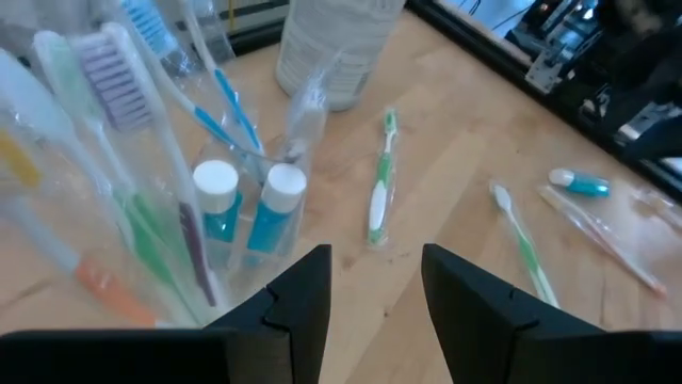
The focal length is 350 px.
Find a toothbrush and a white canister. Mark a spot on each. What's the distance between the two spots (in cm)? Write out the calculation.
Toothbrush: pixel (379, 203), depth ≈ 32.7 cm
White canister: pixel (330, 26), depth ≈ 31.5 cm
Offset across the image ≈ 16.9 cm
Depth offset = 32.7 - 31.5 = 1.2 cm
Total distance = √(offset across the image² + depth offset²) = √(16.9² + 1.2²) = 16.9 cm
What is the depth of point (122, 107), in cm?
10.5
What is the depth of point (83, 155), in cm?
12.1
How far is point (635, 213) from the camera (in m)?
0.51
